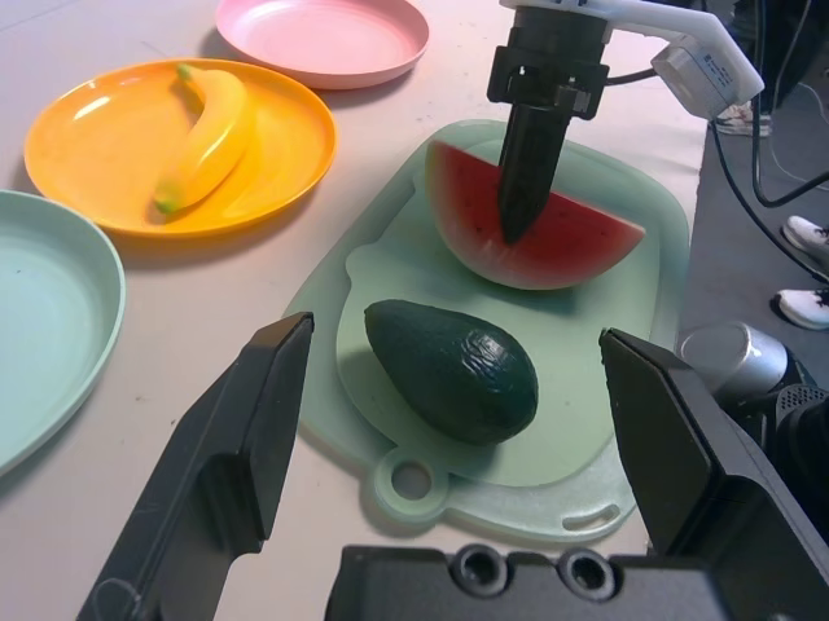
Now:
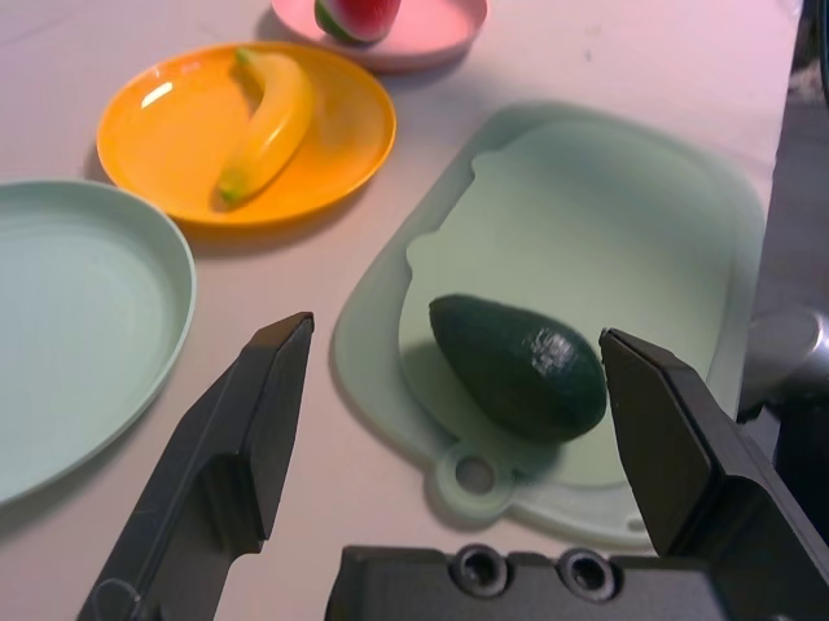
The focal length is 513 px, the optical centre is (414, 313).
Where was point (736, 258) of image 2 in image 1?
[664, 265]
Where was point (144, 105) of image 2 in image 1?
[77, 118]
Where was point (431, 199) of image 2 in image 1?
[372, 212]
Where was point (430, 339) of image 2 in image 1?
[366, 345]
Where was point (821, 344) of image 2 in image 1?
[751, 354]
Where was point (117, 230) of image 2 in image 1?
[42, 241]
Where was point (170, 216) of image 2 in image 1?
[100, 227]
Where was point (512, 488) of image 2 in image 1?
[448, 492]
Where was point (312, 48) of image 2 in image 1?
[255, 66]
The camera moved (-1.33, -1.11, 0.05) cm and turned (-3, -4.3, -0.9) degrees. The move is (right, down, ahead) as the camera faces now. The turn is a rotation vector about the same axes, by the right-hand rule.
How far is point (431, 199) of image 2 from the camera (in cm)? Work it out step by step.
Match in image 1: (372, 212)
Lens distortion: small
With the camera's turn undone = (372, 212) rotated by (3, 4.3, 0.9) degrees = (412, 184)
Disparity in x = 412 - 431 = -19 px
Pixels from centre = 412 - 414 = -2 px
Depth = (focal length * move right - pixels from centre * move ahead) / disparity = (513 * (-1.33) - (-2) * 0.05) / (-19) = (-682.29 - (-0.1)) / (-19) = -682.19 / (-19) = 35.9 cm
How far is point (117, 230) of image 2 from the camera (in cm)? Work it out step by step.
Match in image 1: (42, 241)
Lens distortion: small
With the camera's turn undone = (42, 241) rotated by (3, 4.3, 0.9) degrees = (96, 212)
Disparity in x = 96 - 117 = -21 px
Pixels from centre = 96 - 414 = -318 px
Depth = (focal length * move right - pixels from centre * move ahead) / disparity = (513 * (-1.33) - (-318) * 0.05) / (-21) = (-682.29 - (-15.9)) / (-21) = -666.39 / (-21) = 31.7 cm
